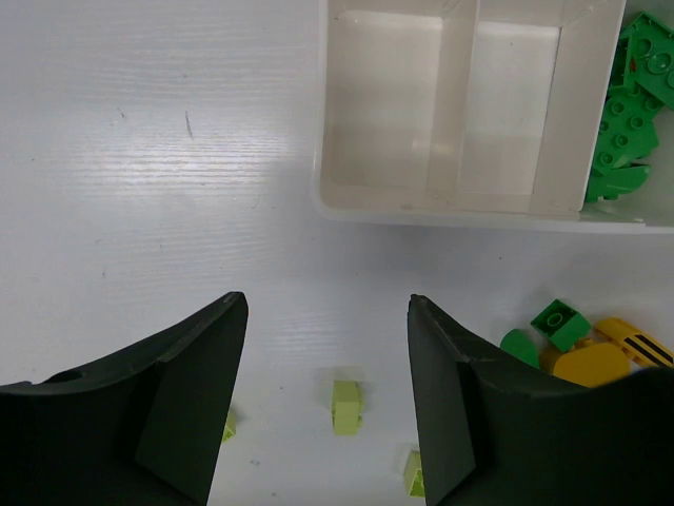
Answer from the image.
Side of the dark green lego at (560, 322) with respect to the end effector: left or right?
The dark green lego at (560, 322)? right.
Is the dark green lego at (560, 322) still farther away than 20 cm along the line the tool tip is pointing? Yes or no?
no
